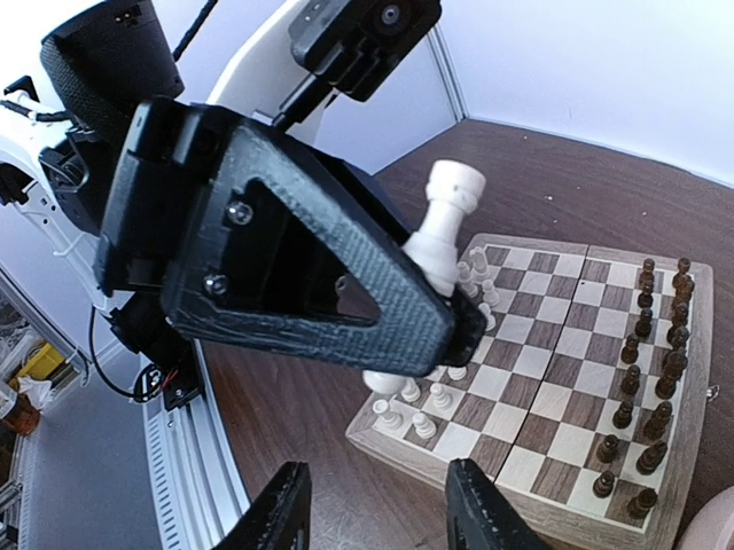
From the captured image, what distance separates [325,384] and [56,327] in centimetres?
60.3

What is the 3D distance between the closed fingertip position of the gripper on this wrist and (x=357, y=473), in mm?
266

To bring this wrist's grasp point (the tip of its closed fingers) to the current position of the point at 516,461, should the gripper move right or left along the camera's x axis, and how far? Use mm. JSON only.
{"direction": "right", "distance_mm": 107}

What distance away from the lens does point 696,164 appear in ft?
1.420

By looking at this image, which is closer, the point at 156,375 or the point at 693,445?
the point at 693,445

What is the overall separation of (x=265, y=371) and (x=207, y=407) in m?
0.096

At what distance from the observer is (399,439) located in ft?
1.019

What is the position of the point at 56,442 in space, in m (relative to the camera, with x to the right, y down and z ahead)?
(-0.588, 0.318, 0.507)

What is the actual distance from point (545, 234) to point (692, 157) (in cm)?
29.7

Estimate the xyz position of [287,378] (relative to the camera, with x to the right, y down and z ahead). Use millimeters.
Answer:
(-102, 127, 445)

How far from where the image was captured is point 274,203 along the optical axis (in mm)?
103

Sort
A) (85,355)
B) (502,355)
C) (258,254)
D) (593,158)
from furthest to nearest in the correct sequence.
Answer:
(85,355), (593,158), (502,355), (258,254)

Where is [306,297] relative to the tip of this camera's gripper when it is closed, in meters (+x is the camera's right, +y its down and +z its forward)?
(-0.024, -0.046, 0.037)

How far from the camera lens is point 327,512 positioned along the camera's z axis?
30.2 centimetres

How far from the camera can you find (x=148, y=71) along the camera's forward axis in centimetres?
13.3

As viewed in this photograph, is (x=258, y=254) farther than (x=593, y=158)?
No

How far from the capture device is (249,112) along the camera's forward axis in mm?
126

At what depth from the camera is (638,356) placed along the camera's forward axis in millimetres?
267

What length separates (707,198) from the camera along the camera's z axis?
379mm

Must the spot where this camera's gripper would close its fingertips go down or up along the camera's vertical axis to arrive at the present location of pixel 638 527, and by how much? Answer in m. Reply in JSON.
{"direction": "down", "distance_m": 0.118}

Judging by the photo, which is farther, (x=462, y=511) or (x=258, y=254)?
(x=258, y=254)

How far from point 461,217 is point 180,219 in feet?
0.259

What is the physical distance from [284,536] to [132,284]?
88 mm

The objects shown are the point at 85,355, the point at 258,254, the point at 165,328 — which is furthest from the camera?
the point at 85,355

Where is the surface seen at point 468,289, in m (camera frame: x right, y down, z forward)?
(0.099, 0.018, 0.396)

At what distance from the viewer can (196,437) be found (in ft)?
1.398
